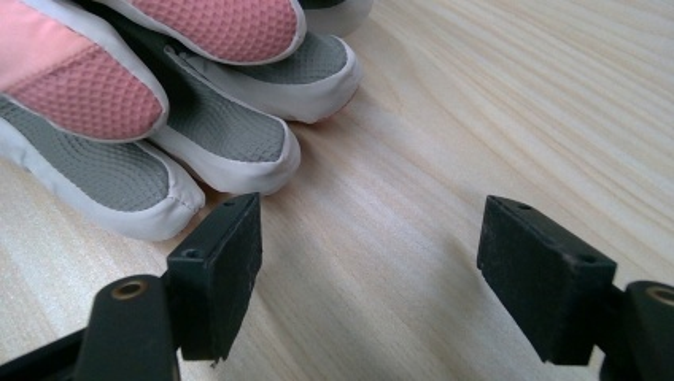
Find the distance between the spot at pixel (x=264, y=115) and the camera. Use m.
Looks like 0.106 m.
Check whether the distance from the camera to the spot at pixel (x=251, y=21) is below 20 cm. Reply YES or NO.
YES
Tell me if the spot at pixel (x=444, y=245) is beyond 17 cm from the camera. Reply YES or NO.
NO
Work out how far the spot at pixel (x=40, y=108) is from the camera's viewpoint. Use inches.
Looks like 2.9 in.
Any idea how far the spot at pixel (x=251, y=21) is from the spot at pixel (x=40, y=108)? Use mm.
About 50 mm, straight-line.
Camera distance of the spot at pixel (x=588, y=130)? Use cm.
13.5 cm from the camera.
